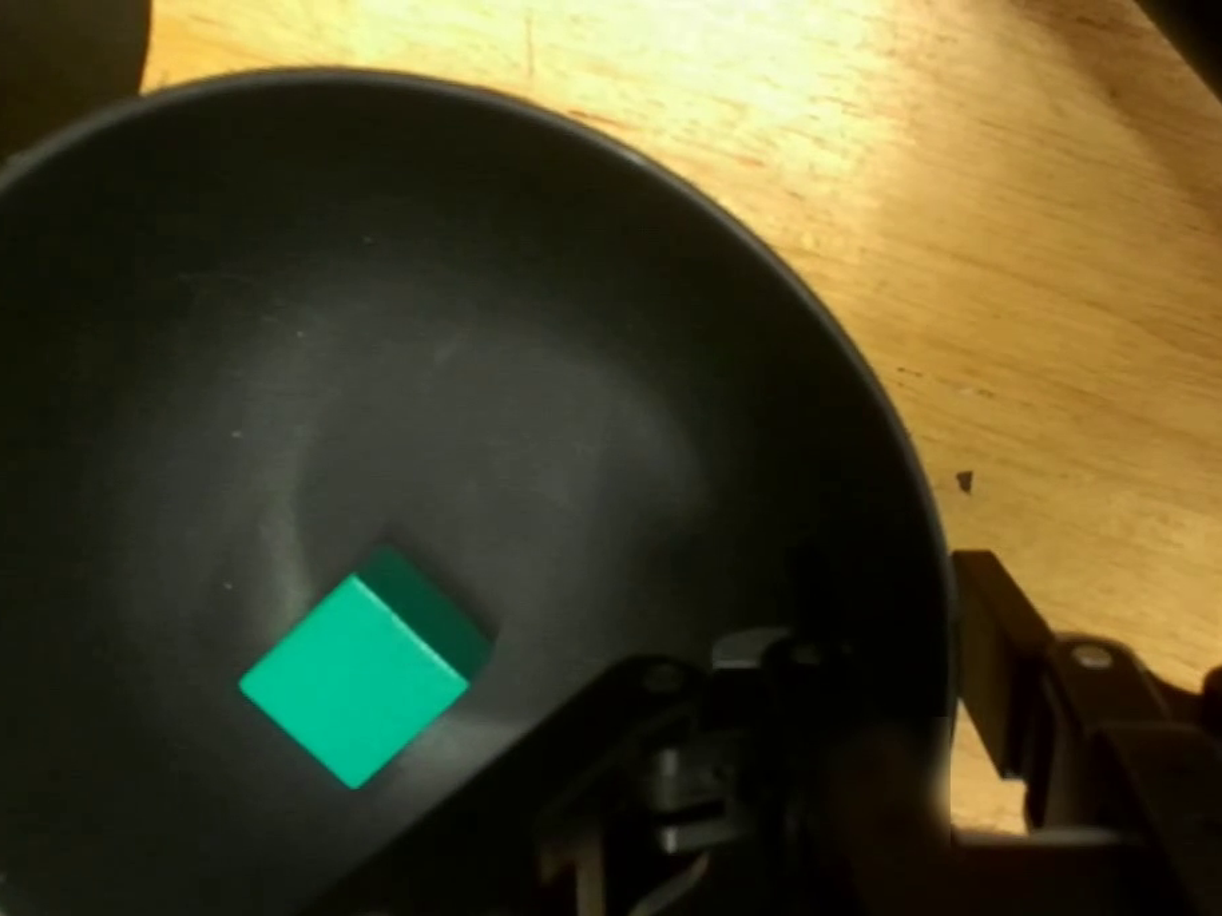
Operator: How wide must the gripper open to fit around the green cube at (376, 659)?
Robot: It measures about 3.8 cm.
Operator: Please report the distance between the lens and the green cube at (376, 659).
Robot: That's 18.5 cm.
